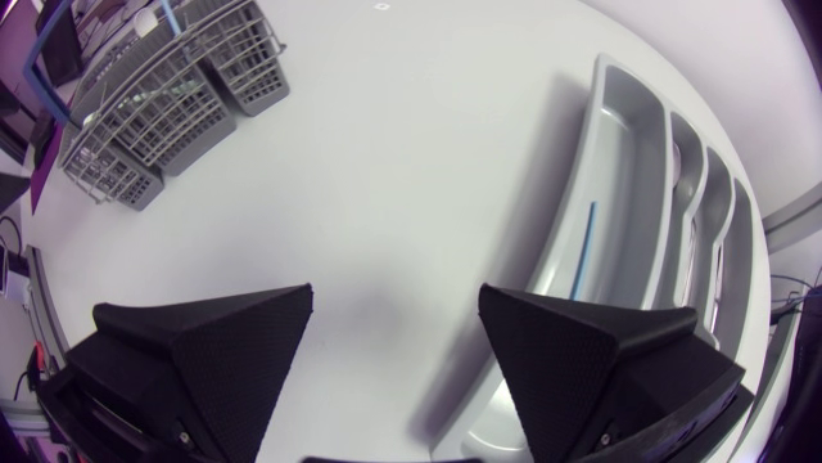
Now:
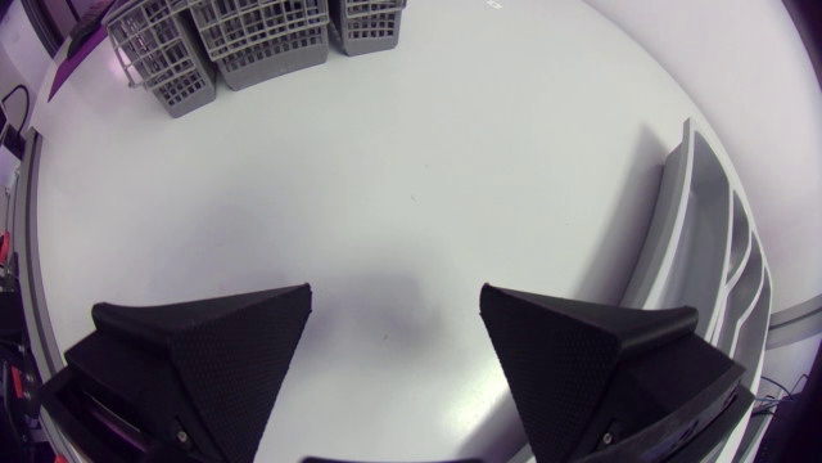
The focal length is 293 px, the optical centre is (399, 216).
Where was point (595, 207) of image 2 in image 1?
[499, 179]
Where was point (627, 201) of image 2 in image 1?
[540, 159]
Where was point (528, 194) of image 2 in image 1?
[423, 190]
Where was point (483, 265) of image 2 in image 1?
[390, 266]
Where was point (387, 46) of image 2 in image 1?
[282, 95]
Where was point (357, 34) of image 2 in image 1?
[251, 97]
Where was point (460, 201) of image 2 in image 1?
[360, 217]
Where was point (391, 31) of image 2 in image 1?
[279, 83]
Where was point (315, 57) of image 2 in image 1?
[226, 128]
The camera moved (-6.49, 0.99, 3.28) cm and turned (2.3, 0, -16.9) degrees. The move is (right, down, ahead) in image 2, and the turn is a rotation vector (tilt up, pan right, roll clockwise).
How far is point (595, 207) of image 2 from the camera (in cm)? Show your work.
In image 1: (499, 179)
Lens distortion: too large to triangulate
Depth by eye ~ 18.3 cm
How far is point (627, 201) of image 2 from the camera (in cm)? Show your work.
In image 1: (540, 159)
Lens distortion: too large to triangulate
Depth by eye ~ 18.9 cm
